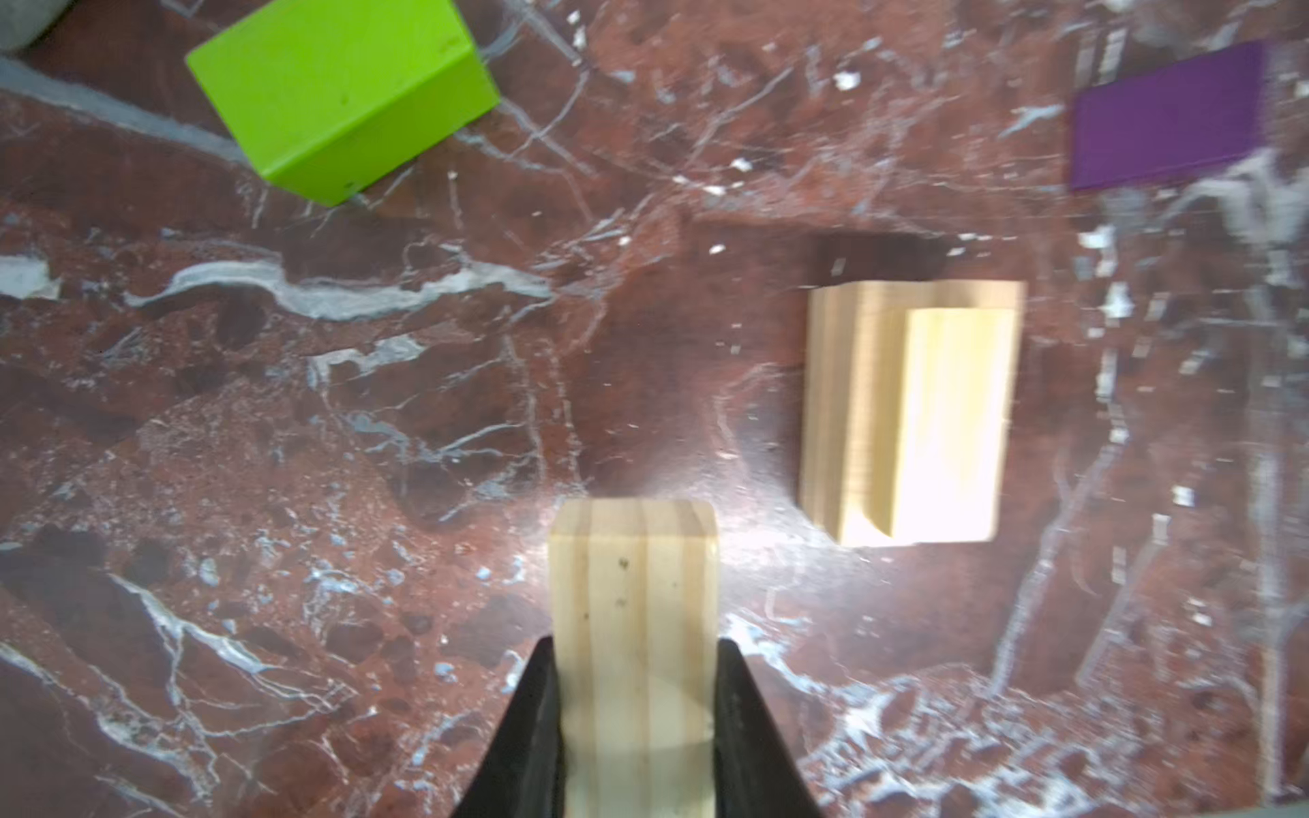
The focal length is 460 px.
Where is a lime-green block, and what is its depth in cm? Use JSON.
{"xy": [338, 86], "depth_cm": 11.1}
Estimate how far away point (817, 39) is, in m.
0.146
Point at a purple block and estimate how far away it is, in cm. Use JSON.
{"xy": [1166, 123], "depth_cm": 14.4}
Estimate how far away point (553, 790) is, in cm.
8.0
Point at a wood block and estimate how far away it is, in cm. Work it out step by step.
Pixel: (634, 552)
Edge pixels: (555, 658), (716, 658)
Apparent size = 716 - 555 = 161 px
Real size ~ 2.8 cm
Depth = focal length * real size / apparent size = 460 * 2.8 / 161 = 8.0 cm
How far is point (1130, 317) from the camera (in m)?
0.171
